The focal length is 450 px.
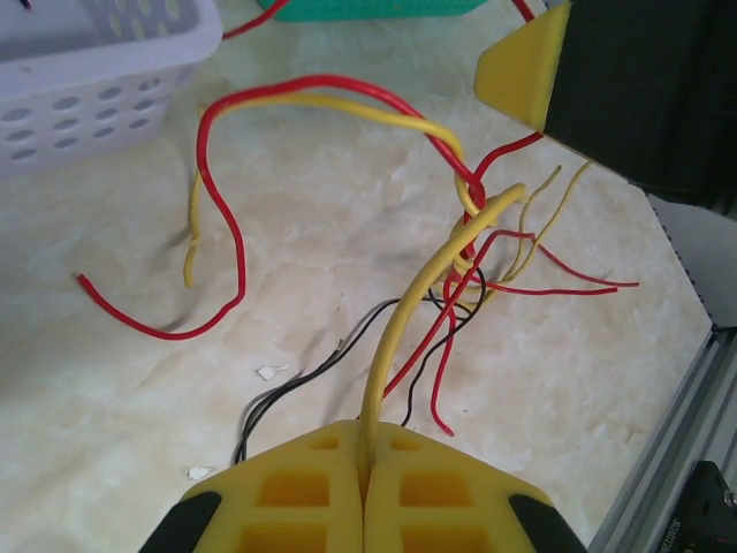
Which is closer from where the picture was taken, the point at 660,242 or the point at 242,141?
the point at 242,141

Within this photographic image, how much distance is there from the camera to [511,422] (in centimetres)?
29.0

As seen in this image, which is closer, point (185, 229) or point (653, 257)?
point (185, 229)

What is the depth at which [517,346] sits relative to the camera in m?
0.310

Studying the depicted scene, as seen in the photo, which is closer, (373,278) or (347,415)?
(347,415)

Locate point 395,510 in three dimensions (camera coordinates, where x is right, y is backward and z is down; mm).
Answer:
(5, -60, 31)

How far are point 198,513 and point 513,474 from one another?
0.265 meters

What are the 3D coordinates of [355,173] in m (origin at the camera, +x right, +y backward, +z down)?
(-0.003, -0.275, -0.065)

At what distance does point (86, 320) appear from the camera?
0.184 metres

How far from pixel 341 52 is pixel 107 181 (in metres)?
0.173

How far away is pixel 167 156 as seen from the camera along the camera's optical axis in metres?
0.219

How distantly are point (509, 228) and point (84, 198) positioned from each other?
0.272 m

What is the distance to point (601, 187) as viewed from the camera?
1.389ft

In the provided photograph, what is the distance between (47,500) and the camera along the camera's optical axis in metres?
0.164

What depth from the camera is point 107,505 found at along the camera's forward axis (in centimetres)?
17.3

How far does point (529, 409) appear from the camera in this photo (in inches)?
11.85

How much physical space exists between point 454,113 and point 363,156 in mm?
101
